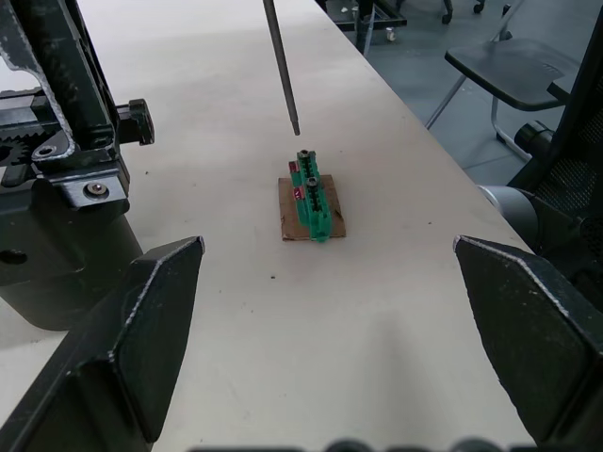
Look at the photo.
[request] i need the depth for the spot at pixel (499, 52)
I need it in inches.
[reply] About 41.0 inches from the camera.
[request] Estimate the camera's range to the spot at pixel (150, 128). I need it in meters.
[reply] 0.121 meters, roughly.
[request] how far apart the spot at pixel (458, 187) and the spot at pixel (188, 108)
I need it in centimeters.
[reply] About 16.9 centimeters, straight-line.
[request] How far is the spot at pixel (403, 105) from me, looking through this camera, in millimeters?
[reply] I'd estimate 236 millimeters.
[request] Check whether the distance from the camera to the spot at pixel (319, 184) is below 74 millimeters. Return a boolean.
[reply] false
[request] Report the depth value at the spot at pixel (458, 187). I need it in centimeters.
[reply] That's 17.9 centimeters.
